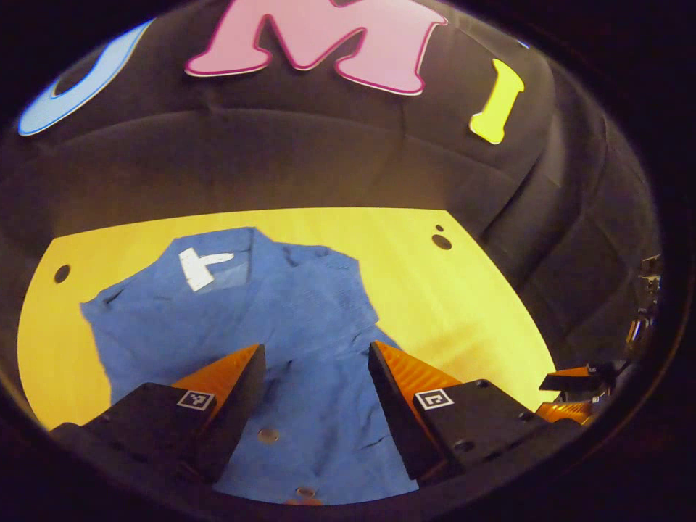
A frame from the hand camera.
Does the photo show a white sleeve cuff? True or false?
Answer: False.
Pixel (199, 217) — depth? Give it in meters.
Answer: 0.367
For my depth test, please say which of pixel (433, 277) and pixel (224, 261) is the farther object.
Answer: pixel (433, 277)
